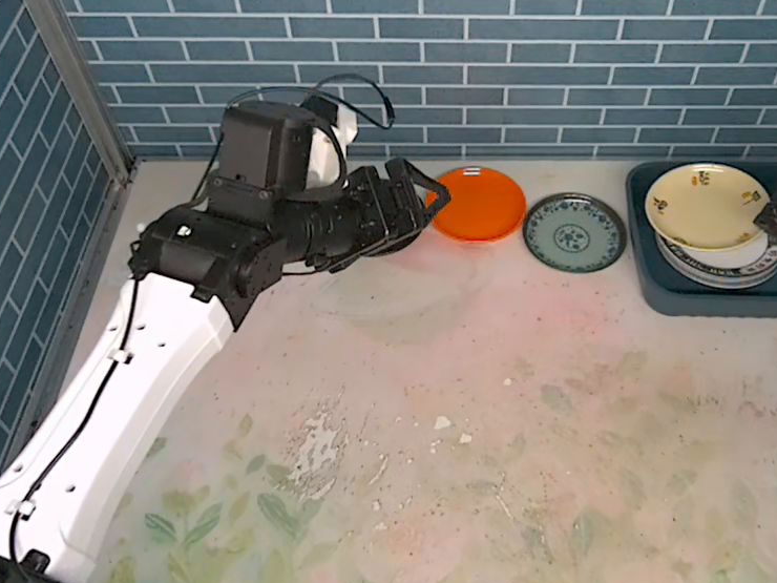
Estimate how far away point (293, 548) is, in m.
0.86
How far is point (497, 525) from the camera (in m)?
0.88
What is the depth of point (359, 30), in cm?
109.6
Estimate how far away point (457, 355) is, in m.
1.02
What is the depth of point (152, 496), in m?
0.90
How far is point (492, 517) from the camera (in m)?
0.88
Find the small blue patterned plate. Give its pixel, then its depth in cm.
(567, 232), 115.3 cm
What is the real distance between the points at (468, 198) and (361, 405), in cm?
38.1
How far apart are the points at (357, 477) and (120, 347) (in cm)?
49.5
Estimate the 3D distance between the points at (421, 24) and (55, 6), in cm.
49.9
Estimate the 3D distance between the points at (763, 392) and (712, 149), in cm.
45.2
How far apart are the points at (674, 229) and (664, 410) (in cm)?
22.7
